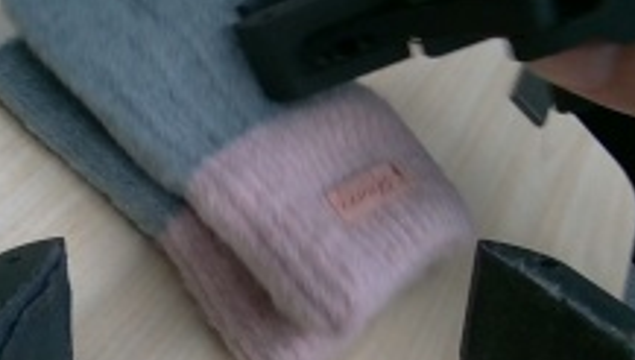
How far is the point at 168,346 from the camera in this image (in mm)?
154

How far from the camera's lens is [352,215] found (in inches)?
6.45

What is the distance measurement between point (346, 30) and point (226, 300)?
7.0cm

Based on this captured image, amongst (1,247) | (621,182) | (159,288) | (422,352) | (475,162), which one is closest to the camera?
(1,247)

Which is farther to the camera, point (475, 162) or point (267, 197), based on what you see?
point (475, 162)

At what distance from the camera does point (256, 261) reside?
0.150 metres

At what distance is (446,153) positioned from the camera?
0.269 meters

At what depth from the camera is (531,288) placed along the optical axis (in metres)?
0.090

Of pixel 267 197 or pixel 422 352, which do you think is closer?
pixel 267 197

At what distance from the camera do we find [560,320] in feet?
0.276

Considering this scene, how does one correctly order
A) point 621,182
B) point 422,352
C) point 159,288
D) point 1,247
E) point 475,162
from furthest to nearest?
point 621,182 > point 475,162 > point 422,352 > point 159,288 > point 1,247

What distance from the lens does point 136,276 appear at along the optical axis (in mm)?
158

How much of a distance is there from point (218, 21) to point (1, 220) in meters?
0.081

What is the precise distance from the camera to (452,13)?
0.458ft

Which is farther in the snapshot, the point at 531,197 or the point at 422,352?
the point at 531,197

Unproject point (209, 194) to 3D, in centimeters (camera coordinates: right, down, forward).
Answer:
(-2.6, 0.4, 15.1)

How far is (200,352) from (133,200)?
4.3 centimetres

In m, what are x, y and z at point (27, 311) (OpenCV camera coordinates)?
(-0.038, 0.017, 0.077)

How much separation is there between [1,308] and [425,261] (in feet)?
0.394

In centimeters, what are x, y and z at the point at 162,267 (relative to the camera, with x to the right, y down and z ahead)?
(-4.1, 2.3, 16.3)

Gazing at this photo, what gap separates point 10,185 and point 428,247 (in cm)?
10.8

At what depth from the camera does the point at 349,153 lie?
0.576 feet

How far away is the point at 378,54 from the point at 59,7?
80mm
